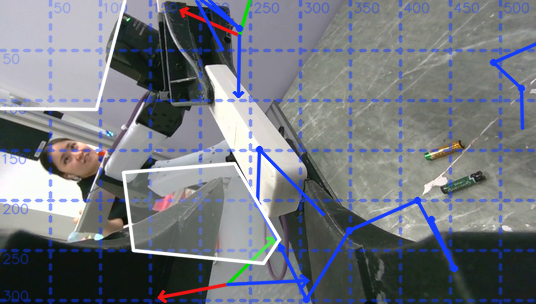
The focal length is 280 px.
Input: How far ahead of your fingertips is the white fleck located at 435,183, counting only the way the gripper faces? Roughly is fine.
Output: 10 cm.
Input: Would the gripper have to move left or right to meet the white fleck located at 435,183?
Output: Right.
